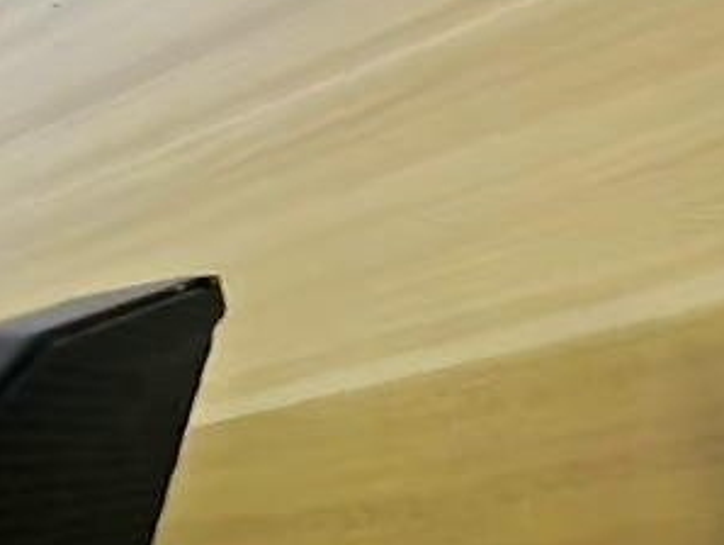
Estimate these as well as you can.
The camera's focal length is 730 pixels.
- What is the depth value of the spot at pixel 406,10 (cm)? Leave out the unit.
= 26.3
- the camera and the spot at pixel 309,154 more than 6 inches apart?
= yes
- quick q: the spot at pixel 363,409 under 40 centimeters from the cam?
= yes
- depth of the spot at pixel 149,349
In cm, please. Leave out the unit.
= 9.0
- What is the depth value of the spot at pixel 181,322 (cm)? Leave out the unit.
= 9.7
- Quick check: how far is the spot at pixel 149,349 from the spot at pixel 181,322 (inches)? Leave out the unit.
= 0.3
